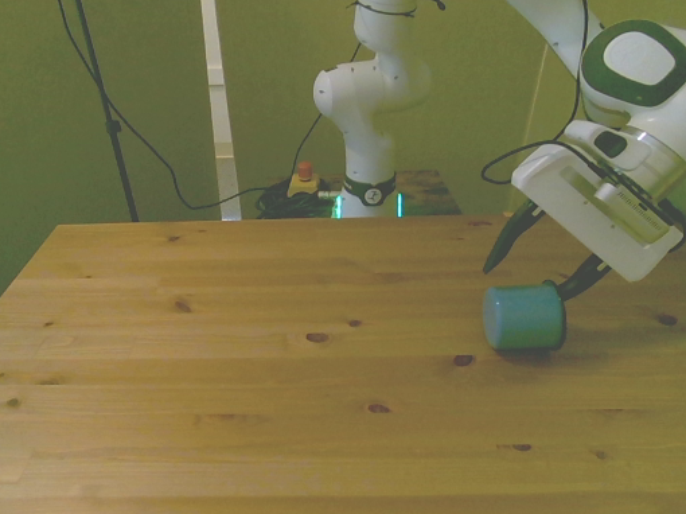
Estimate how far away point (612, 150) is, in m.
0.57
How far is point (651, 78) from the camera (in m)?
0.56
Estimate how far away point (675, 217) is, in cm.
61.3
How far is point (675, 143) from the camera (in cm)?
55.3
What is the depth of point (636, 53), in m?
0.57
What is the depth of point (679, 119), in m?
0.55
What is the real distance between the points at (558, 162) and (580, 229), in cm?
8.5
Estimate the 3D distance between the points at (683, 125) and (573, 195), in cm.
12.1
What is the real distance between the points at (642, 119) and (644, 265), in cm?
16.8
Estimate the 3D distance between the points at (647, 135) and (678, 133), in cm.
2.7
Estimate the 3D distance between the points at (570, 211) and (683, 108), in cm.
14.6
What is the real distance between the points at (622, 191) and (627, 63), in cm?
13.6
